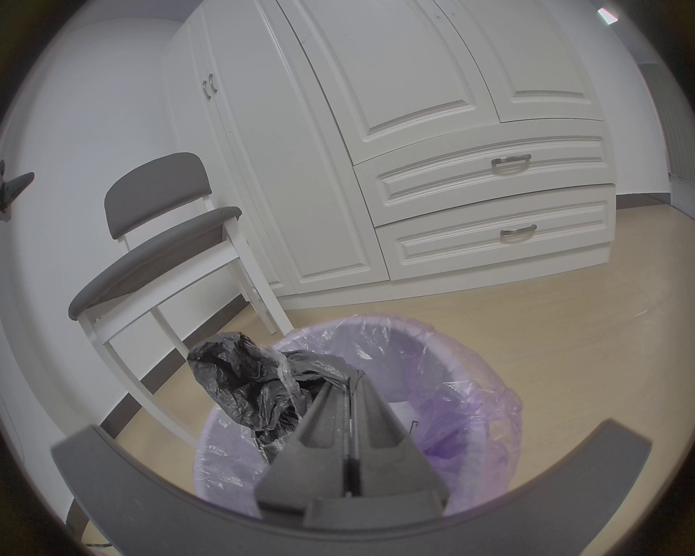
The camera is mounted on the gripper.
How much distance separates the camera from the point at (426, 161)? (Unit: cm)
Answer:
about 39.8 cm
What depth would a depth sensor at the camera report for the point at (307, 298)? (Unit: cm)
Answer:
about 78.8 cm
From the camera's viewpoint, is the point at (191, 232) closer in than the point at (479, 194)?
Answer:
yes
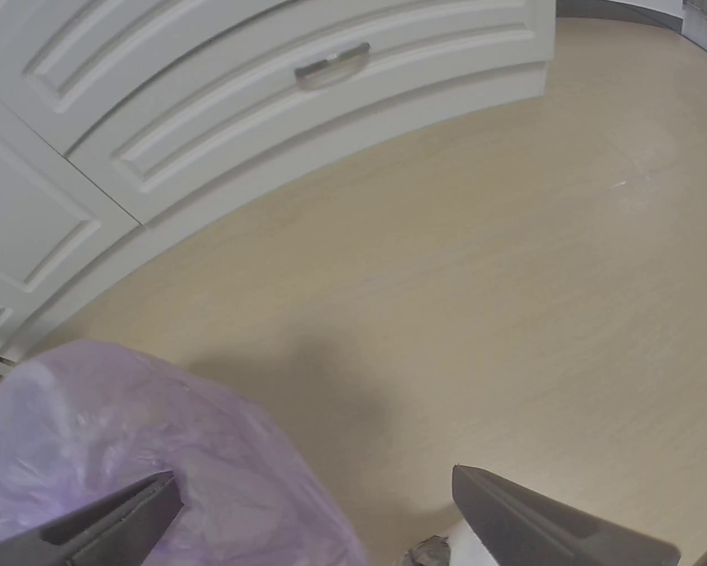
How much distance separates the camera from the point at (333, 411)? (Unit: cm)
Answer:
about 28.3 cm
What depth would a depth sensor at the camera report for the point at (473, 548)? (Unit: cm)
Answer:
about 15.0 cm
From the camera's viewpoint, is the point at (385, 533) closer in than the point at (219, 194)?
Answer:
yes
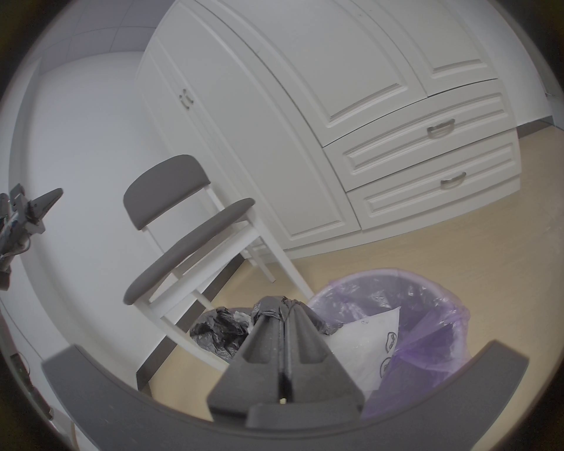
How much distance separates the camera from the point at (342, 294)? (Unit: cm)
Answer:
about 22.7 cm
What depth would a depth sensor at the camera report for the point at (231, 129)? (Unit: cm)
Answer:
about 57.7 cm
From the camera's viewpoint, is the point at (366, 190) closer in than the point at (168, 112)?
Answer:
yes
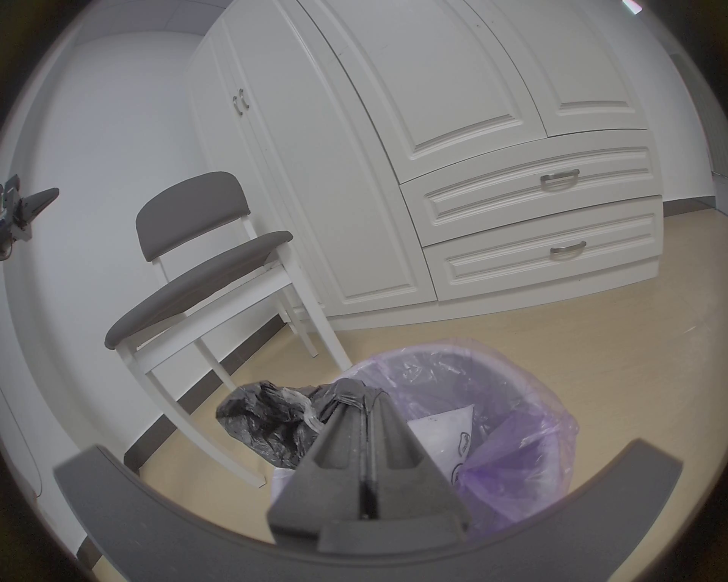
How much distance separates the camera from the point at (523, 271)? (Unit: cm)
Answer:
about 44.5 cm
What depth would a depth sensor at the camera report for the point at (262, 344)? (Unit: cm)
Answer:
about 107.5 cm
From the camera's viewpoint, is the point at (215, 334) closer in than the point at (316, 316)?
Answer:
no
